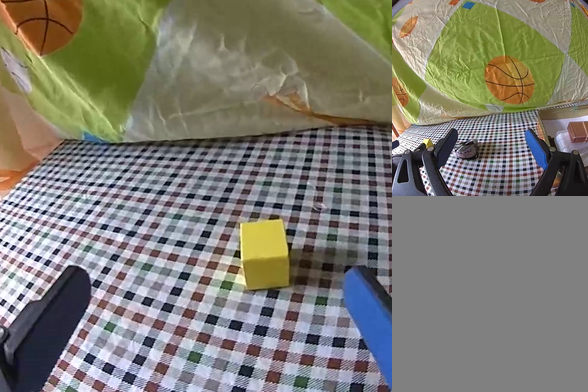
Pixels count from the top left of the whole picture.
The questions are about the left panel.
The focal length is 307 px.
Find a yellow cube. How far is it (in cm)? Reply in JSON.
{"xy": [264, 253], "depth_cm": 15.2}
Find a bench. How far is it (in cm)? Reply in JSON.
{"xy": [174, 365], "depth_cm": 13.7}
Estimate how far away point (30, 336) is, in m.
0.065
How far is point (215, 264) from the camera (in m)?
0.187
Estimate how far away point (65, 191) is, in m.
0.284
